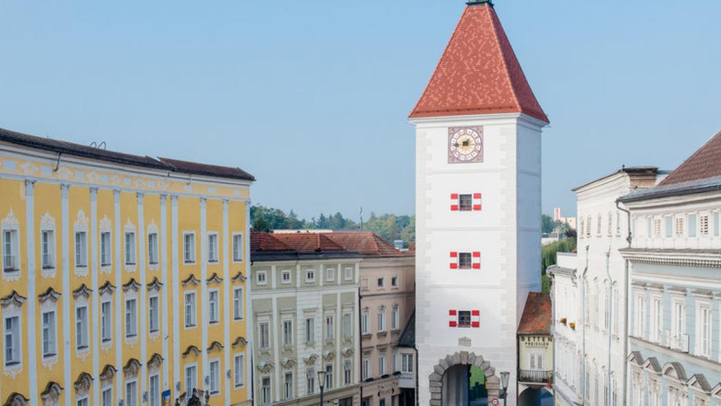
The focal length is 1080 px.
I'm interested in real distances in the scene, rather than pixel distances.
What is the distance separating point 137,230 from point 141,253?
3.24 feet

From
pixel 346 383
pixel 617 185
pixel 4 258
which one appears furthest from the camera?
pixel 346 383

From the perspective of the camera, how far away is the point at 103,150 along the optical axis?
40.7 m

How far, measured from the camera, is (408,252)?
7899 centimetres

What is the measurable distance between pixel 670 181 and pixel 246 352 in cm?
2581

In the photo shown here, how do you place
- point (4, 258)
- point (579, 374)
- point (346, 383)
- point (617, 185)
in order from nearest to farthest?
point (4, 258) → point (617, 185) → point (579, 374) → point (346, 383)

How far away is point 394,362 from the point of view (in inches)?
2934

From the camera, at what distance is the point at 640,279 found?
37.2 meters

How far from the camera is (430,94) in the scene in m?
72.6

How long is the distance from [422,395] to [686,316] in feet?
139

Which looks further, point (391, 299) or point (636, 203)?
point (391, 299)

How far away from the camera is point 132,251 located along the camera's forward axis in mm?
43312

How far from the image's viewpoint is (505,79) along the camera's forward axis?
71172 mm

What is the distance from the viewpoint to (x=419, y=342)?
72.7 meters

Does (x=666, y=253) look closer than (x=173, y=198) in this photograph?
Yes

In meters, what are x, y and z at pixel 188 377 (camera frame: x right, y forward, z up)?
(-7.74, 48.52, -7.83)

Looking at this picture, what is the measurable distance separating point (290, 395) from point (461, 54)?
2654cm

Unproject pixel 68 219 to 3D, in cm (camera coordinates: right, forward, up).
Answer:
(-1027, 3798, -59)

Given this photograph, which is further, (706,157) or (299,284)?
(299,284)

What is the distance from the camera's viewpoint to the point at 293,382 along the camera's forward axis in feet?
201

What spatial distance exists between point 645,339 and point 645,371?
1.08 m

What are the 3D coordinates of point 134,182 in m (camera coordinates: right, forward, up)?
(-9.09, 43.30, 0.82)

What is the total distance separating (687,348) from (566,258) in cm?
2570
